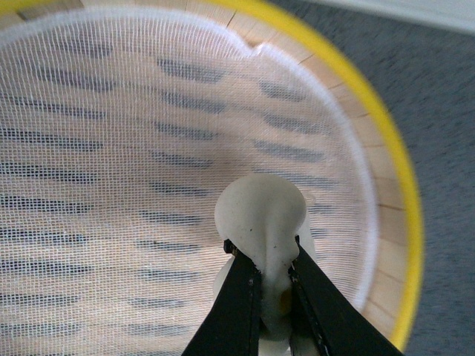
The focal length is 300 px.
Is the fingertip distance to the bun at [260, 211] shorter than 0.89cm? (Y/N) N
